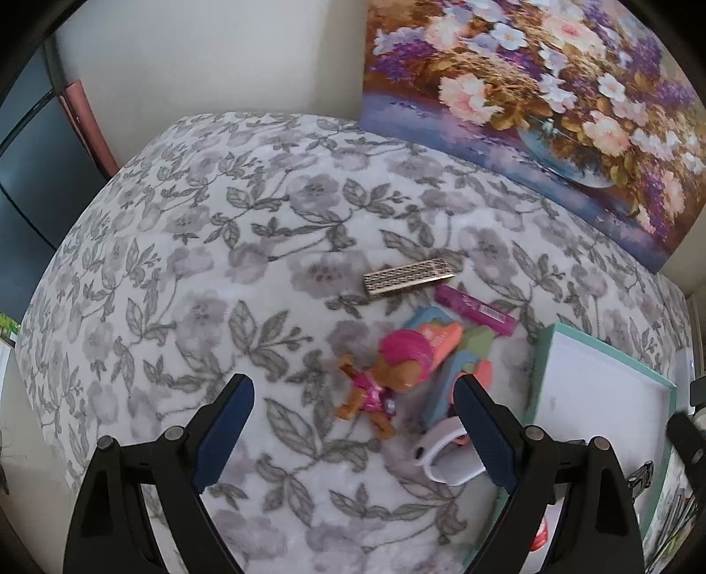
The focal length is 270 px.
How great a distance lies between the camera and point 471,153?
0.321m

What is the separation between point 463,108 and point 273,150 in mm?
282

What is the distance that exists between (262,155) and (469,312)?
35.2cm

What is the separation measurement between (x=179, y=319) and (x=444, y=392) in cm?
25.3

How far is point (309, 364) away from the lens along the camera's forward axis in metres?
0.216

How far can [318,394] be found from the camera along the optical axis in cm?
20.5

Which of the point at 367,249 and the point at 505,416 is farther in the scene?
the point at 367,249

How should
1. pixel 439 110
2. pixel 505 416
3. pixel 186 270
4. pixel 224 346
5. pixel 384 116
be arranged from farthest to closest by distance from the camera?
pixel 384 116 → pixel 439 110 → pixel 186 270 → pixel 224 346 → pixel 505 416

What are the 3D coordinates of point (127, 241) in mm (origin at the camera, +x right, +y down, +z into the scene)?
(-327, -90, 286)

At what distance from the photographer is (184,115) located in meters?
0.499

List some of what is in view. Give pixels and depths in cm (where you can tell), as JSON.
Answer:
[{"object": "white watch", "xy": [446, 459], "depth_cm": 17.5}, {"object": "pink toy pup", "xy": [388, 375], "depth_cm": 16.0}, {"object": "patterned metal bar", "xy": [408, 276], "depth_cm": 23.3}, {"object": "magenta tube", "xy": [477, 307], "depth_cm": 22.4}, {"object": "flower painting", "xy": [552, 102]}]

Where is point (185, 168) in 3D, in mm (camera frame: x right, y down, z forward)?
(-281, -227, 351)

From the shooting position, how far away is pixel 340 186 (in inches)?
12.05

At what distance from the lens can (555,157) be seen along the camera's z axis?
0.837 ft

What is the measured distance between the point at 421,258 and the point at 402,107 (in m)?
0.248

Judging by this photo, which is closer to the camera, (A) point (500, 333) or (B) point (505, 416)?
(B) point (505, 416)

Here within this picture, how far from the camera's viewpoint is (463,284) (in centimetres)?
24.5

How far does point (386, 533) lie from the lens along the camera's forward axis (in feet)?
0.504
